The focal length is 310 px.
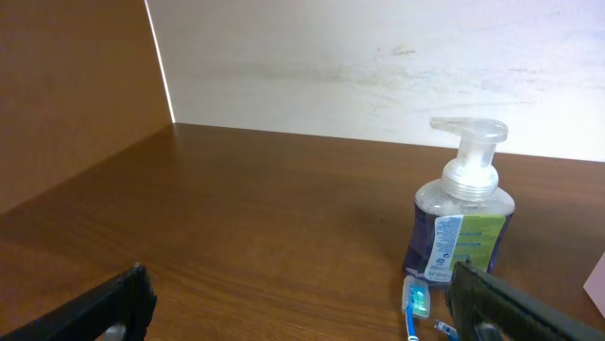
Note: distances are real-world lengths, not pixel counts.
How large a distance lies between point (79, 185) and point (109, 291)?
1.794 feet

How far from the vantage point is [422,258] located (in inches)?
11.33

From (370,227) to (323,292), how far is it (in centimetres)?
11.7

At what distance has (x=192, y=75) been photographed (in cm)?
69.7

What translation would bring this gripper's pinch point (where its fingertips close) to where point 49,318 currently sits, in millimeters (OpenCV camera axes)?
(-52, -3, -32)

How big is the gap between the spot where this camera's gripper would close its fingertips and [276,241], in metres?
0.286

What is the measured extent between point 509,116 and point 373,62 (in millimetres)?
254

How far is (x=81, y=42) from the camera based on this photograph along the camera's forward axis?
0.535 meters

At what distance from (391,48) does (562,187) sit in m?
0.345

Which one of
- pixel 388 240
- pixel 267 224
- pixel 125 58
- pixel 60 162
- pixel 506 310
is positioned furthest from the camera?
pixel 125 58

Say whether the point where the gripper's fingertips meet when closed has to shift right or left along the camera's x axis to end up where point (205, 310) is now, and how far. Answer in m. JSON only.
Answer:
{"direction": "left", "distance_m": 0.092}

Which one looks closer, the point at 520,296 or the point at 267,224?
the point at 520,296

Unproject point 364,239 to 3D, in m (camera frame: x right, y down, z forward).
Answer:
(0.074, 0.082, 0.373)

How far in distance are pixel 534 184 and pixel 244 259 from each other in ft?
1.463

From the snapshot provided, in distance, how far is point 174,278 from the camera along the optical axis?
12.92 inches

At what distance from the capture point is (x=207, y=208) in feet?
1.439

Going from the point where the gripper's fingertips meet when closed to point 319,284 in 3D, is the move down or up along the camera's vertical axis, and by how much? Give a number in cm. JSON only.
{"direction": "down", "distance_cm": 8.2}

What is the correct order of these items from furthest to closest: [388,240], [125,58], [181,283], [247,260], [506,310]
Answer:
[125,58]
[388,240]
[247,260]
[181,283]
[506,310]

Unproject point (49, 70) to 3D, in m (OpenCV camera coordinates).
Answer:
(-0.410, -0.163, 0.491)

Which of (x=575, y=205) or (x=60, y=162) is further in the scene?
(x=60, y=162)

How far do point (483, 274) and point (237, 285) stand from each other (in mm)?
276

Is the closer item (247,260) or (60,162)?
(247,260)

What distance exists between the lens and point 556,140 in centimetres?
52.5

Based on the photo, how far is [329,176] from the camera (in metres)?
0.509

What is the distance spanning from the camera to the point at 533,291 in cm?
29.8

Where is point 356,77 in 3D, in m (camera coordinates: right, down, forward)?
(0.102, -0.179, 0.583)

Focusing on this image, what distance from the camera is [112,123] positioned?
60.7 cm
